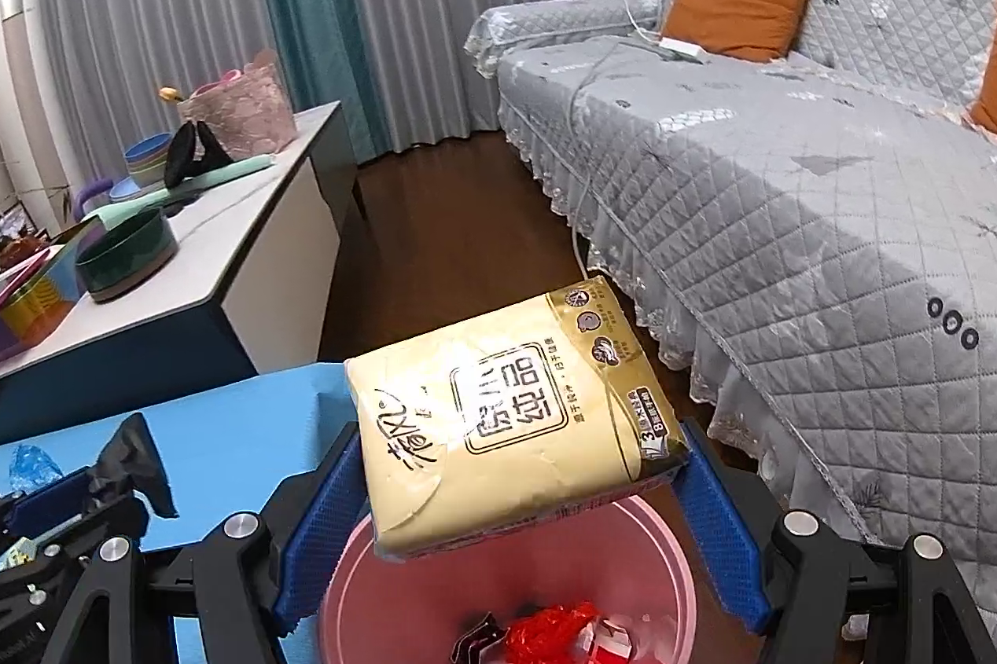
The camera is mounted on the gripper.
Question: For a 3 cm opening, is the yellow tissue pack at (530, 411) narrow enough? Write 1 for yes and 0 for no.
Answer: 0

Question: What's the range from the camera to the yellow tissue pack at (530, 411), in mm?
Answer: About 103 mm.

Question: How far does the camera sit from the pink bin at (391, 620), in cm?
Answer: Around 33.1 cm.

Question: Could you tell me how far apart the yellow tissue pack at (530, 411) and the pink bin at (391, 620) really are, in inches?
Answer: Roughly 13.7 in.

